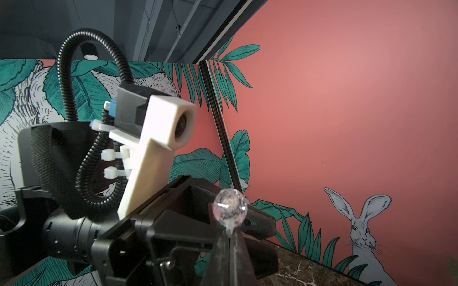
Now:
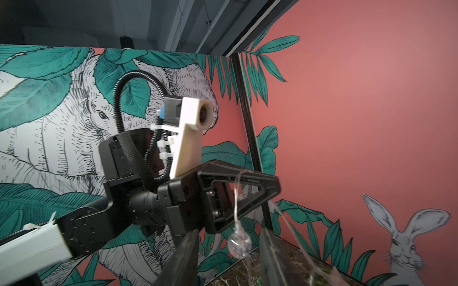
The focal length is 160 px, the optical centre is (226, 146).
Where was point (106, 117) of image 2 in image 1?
hidden
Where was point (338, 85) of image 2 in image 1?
[296, 90]
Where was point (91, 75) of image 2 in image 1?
[41, 89]
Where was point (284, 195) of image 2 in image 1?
[260, 195]
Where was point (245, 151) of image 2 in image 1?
[220, 156]
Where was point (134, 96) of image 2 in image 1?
[94, 110]
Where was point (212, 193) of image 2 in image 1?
moved
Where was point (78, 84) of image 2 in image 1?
[24, 100]
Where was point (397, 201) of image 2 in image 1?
[352, 191]
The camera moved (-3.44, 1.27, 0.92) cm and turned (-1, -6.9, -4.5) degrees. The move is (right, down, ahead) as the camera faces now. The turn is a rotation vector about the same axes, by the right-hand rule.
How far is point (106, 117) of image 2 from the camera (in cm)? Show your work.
In image 1: hidden, so can't triangulate
Depth by eye ≈ 57.2 cm
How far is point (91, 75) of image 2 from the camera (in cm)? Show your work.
In image 1: (41, 89)
Lens distortion: small
With the camera's turn undone = (41, 89) rotated by (1, 6.9, 4.5) degrees = (84, 81)
Shift in x = 84 - 91 = -7 px, too small to triangulate
Depth by eye ≈ 56.2 cm
